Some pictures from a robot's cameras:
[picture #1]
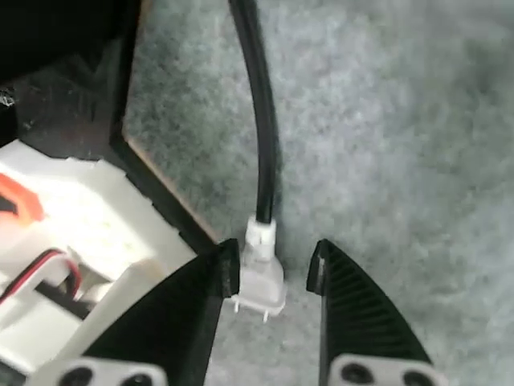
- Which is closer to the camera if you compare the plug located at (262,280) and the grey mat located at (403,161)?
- the grey mat
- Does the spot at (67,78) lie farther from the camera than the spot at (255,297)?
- no
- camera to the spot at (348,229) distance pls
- about 117 mm
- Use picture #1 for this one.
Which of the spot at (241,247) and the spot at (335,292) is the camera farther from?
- the spot at (241,247)
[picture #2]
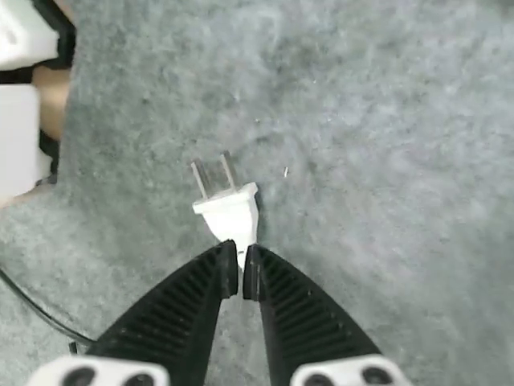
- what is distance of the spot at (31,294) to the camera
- about 206 mm
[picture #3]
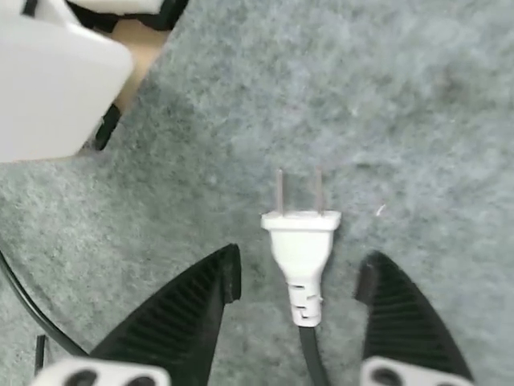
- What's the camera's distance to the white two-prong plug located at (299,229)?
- about 122 mm
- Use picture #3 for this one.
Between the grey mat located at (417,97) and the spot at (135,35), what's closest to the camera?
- the grey mat located at (417,97)
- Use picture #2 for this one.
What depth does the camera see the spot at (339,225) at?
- about 138 mm
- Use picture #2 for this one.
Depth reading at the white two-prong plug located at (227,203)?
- about 139 mm
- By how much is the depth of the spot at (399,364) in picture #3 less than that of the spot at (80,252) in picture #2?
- 103 mm
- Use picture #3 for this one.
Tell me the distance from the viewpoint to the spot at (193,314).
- about 95 mm
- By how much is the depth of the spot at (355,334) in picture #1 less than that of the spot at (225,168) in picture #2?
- 55 mm
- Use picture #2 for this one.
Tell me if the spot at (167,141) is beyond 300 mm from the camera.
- no
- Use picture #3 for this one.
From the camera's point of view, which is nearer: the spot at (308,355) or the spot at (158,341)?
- the spot at (158,341)
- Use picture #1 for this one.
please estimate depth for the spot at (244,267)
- about 129 mm
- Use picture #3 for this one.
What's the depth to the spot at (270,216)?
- about 129 mm
